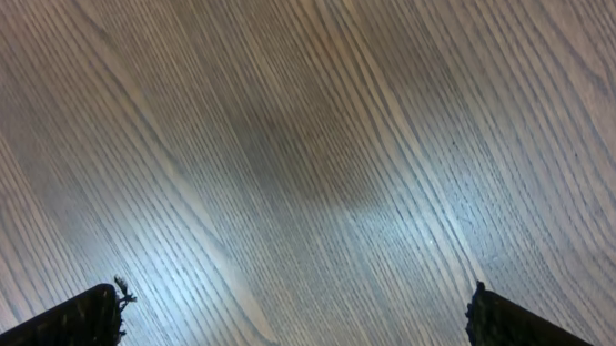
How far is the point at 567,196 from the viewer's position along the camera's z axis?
251 mm

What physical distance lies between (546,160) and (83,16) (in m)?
0.351

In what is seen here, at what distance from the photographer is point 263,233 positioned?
27.2cm

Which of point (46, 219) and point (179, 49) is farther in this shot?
point (46, 219)

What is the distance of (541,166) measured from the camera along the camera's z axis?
0.251 meters

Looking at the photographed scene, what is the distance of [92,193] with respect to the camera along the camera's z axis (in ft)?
0.924

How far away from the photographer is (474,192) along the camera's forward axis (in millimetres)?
256

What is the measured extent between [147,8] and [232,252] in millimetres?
193

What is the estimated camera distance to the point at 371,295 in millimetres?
270

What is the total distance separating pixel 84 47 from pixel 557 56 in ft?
1.108

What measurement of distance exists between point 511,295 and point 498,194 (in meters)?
0.075

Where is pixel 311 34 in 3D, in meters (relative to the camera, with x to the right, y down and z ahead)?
(0.002, -0.097, 0.255)

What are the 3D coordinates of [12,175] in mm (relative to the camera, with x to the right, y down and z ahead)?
(-242, 2, 286)

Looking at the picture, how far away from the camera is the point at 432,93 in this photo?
25.2cm

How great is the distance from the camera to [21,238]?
0.956 feet

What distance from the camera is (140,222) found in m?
0.280

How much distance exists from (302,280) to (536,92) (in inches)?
8.30

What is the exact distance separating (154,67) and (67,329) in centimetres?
23.3

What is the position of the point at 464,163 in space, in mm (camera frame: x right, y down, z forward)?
(109, -7, 255)

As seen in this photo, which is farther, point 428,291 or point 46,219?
point 46,219
